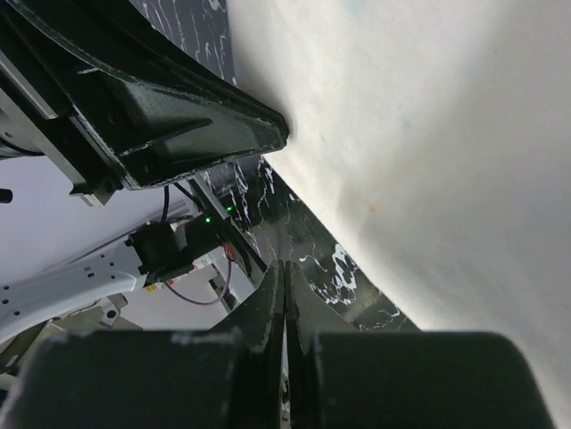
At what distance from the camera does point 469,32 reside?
0.079 meters

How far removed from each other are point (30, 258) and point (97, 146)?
2.427ft

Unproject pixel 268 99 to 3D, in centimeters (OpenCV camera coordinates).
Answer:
(-1.1, -6.3, 18.4)

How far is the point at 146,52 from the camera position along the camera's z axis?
0.508 ft

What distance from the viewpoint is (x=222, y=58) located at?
0.240 metres

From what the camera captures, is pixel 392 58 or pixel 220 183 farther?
pixel 220 183

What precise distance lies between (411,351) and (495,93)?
0.240 ft

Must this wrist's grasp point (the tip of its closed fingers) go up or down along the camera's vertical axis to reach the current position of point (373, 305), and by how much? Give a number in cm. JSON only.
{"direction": "down", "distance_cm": 3.7}

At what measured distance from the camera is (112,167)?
0.180 metres

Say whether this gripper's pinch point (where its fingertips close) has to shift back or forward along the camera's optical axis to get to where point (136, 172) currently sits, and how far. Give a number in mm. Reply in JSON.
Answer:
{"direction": "forward", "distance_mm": 31}

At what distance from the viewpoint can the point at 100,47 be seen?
0.140m

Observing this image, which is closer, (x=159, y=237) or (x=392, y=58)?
(x=392, y=58)

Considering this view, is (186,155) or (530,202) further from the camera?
(186,155)

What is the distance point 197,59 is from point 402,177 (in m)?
0.230

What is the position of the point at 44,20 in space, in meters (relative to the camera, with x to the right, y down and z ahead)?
(-0.090, -0.073, 0.127)

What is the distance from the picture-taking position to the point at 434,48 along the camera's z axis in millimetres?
88

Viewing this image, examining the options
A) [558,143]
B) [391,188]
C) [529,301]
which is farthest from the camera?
[391,188]

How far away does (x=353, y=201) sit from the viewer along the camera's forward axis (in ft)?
0.529

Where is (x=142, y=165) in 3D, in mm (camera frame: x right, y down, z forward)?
(-77, -27, 182)

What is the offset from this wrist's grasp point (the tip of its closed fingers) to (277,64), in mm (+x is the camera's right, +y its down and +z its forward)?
(-4, -89, 9)

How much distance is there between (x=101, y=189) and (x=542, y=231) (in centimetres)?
18.2

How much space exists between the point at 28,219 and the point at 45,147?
2.226ft

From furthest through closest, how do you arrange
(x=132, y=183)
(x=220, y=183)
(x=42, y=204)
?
(x=42, y=204)
(x=220, y=183)
(x=132, y=183)

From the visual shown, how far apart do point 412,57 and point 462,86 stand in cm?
1.7

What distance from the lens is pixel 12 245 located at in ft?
2.302

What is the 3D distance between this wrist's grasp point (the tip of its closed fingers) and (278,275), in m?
0.030

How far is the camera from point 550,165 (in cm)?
7.8
